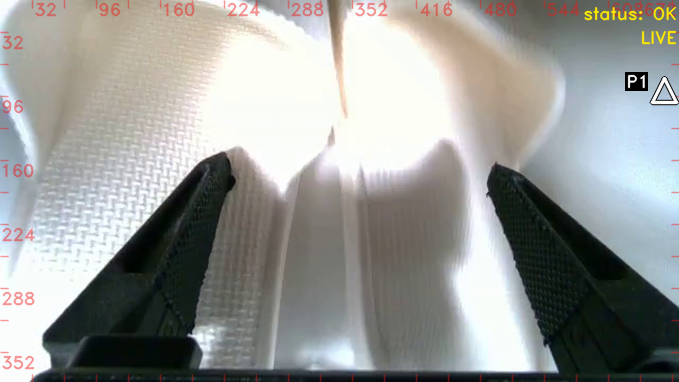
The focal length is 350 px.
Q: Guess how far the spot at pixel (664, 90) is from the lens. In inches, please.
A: 10.8
